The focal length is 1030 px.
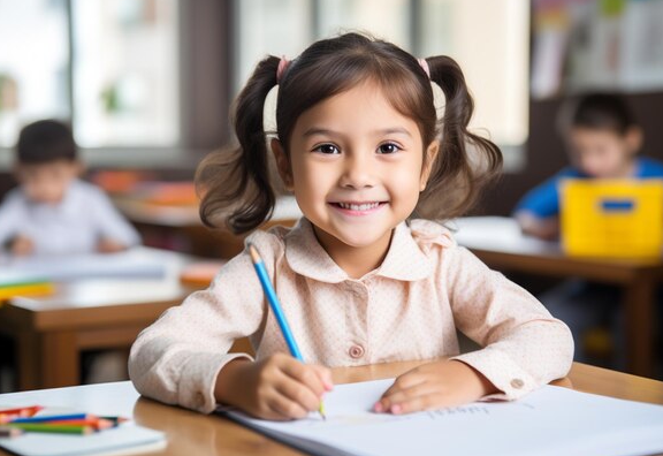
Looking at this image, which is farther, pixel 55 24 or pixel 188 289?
pixel 55 24

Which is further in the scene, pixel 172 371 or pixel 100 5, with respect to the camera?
pixel 100 5

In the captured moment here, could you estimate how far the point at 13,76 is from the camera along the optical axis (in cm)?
546

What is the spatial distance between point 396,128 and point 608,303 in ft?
7.38

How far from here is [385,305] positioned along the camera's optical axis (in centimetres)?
123

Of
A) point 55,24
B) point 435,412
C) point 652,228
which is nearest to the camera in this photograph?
point 435,412

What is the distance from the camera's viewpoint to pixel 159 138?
609cm

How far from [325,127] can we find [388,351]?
296mm

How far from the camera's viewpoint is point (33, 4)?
5.51 metres

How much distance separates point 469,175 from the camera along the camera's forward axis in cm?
132

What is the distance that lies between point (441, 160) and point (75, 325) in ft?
3.17

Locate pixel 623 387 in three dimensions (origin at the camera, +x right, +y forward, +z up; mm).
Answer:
(288, 1018, -157)

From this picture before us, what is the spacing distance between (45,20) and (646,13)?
3205mm

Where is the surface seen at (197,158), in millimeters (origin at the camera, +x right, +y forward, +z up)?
(-772, 5951, 401)

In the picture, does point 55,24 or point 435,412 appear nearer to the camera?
point 435,412

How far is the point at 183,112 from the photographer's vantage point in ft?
20.2

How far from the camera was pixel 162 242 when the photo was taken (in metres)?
4.69

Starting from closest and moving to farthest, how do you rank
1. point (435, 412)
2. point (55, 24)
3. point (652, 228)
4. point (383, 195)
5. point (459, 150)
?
1. point (435, 412)
2. point (383, 195)
3. point (459, 150)
4. point (652, 228)
5. point (55, 24)

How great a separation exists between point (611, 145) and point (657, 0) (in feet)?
2.85

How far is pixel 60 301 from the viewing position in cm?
205

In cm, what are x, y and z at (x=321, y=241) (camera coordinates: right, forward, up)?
(-1, 123, -2)

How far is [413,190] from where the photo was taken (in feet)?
3.71

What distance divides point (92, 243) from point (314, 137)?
2.40 meters
